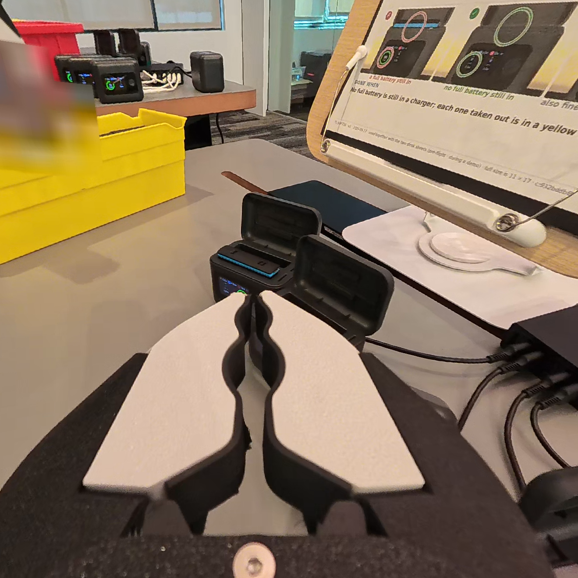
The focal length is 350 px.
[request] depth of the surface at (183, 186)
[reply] That's 0.528 meters.
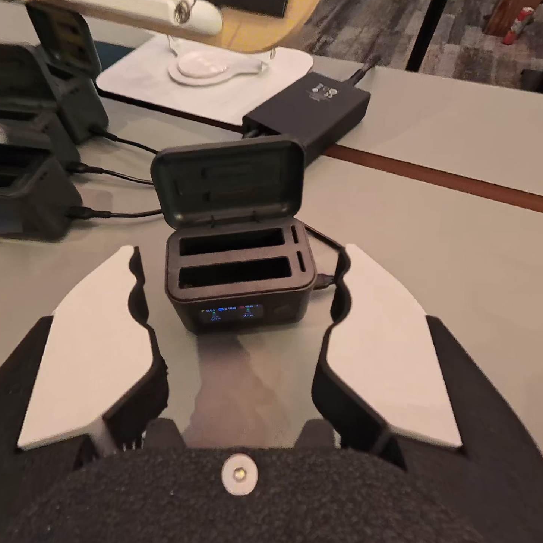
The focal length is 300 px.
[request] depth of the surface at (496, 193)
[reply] That's 0.254 meters.
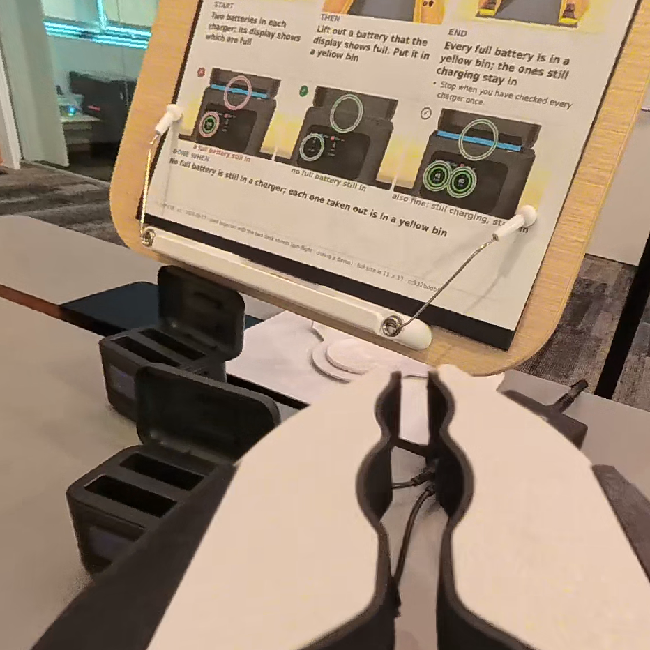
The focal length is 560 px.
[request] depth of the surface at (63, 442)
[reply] That's 0.371 meters.
